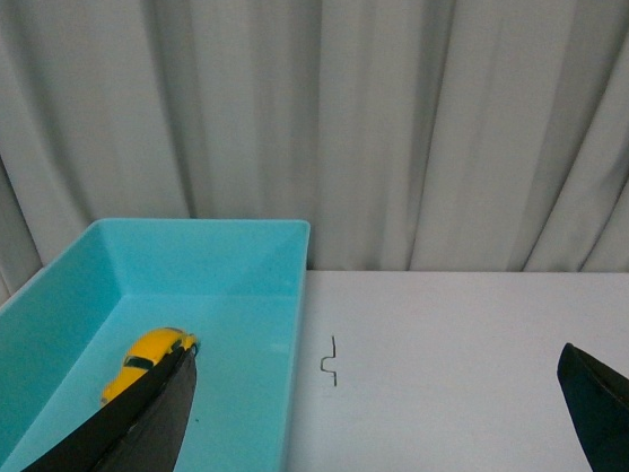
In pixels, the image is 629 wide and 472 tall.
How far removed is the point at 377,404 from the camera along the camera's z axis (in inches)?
15.76

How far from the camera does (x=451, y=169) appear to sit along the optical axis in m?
0.463

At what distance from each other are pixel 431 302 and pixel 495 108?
23.2cm

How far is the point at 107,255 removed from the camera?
0.505m

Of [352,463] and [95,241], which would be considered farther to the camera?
[95,241]

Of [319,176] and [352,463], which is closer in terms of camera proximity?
[352,463]

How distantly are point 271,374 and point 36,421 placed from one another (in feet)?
0.664

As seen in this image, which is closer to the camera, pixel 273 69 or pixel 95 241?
pixel 273 69

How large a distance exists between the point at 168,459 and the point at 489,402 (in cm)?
38.4

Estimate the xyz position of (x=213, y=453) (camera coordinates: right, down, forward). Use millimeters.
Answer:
(-80, 172, 351)

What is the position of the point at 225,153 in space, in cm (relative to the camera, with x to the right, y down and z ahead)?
(-8.9, -8.2, 45.7)

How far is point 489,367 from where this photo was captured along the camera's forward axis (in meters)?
0.441

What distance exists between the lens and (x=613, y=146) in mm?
455

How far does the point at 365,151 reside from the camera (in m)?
0.459

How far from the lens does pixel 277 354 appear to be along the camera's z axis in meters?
0.448

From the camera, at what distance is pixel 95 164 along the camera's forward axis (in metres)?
0.472

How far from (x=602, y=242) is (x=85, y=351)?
1.913 feet

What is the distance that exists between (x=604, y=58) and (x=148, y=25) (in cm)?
42.1

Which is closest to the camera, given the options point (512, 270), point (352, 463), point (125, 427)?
point (125, 427)

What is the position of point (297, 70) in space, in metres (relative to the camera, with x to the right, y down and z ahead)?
(-0.016, -0.155, 0.430)

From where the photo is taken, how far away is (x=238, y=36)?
403 millimetres

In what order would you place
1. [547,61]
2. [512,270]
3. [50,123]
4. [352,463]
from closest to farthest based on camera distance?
[352,463], [547,61], [50,123], [512,270]

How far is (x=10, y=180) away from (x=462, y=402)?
0.514 metres
